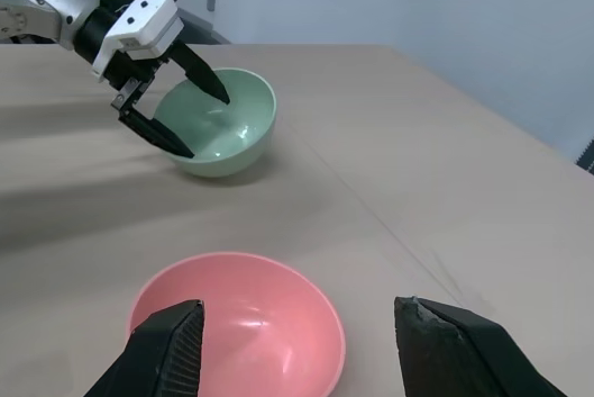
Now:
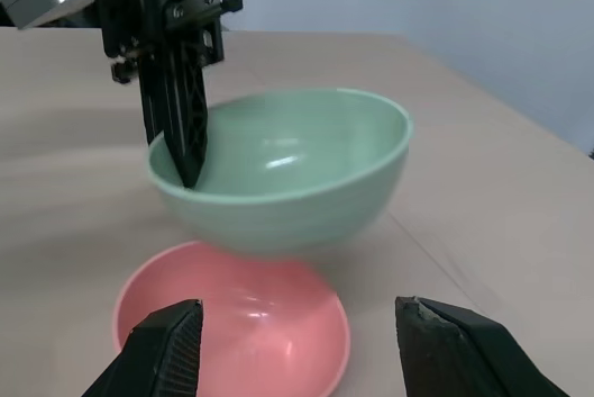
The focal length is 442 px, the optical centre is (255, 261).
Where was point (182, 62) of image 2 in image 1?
moved
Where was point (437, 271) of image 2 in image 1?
[428, 279]
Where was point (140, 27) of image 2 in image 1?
moved
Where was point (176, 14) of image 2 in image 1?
moved
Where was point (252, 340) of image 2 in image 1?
[253, 347]
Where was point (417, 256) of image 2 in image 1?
[409, 265]
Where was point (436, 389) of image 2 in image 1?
on the gripper
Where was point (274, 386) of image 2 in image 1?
[275, 391]
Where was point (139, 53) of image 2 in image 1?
moved
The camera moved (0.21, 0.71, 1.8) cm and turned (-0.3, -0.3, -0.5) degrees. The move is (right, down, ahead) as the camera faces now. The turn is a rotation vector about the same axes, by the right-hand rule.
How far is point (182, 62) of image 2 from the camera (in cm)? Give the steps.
Match in image 1: it moved, so can't triangulate
Depth by eye ≈ 22.0 cm
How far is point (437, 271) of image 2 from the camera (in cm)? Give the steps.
Match in image 1: (428, 279)
Lens distortion: small
Without the rotation = (428, 279) rotated by (0.3, 0.3, 0.5) degrees = (430, 278)
Shift in x = 430 - 437 = -7 px, too small to triangulate
Depth by eye ≈ 39.3 cm
